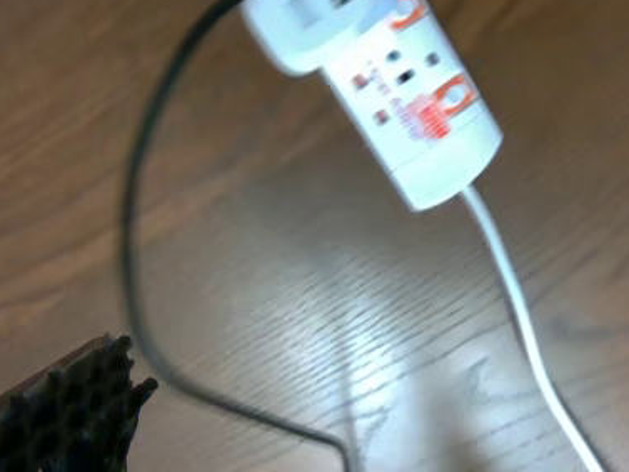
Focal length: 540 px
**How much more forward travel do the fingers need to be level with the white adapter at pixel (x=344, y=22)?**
roughly 18.2 centimetres

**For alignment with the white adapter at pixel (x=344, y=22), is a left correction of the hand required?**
yes

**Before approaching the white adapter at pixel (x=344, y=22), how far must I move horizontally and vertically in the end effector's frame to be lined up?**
left 1.7 centimetres, up 2.9 centimetres

